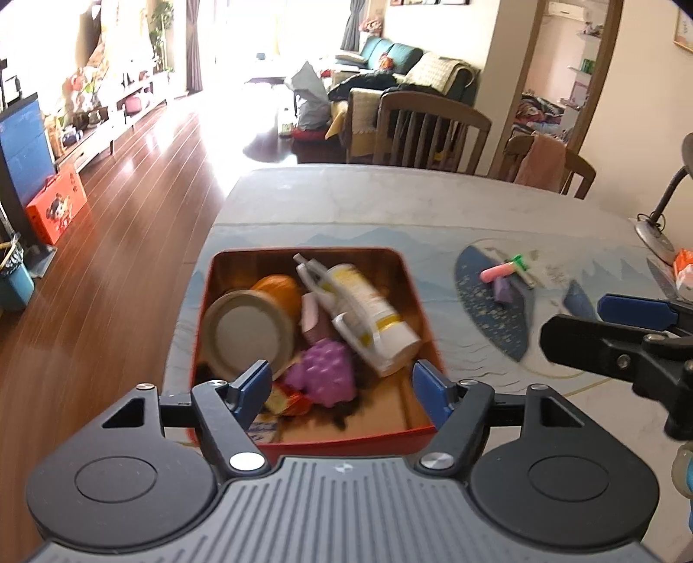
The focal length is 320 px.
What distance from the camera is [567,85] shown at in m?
2.94

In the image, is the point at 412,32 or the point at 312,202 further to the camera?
the point at 412,32

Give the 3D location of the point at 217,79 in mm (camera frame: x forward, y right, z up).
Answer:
(3777, -1831, 3067)

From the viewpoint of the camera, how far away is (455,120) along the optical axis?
1086 mm

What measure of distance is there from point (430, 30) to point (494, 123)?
1.23m

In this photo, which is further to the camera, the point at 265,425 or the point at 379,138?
the point at 379,138

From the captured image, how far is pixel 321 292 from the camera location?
0.26 meters

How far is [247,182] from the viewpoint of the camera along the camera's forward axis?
491mm

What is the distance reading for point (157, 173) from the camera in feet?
6.42

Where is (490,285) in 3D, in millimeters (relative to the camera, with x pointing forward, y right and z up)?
(387, 190, 5)

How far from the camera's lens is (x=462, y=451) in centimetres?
6.0

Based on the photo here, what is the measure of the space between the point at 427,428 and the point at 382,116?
1150mm

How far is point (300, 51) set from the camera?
3661 mm

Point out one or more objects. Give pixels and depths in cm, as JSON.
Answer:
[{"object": "grey patterned table", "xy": [390, 203], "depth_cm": 48.8}, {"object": "round tin", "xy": [246, 333], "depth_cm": 24.1}, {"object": "purple block", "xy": [505, 289], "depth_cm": 36.4}, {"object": "red tin box", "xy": [346, 442], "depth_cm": 18.4}, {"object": "purple knobbly toy", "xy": [325, 372], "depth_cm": 22.5}]

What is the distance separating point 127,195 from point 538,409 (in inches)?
91.49

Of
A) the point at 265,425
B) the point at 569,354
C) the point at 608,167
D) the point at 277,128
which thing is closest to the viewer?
the point at 569,354

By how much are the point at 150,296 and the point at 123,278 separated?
221 mm

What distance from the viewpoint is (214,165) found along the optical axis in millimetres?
2073
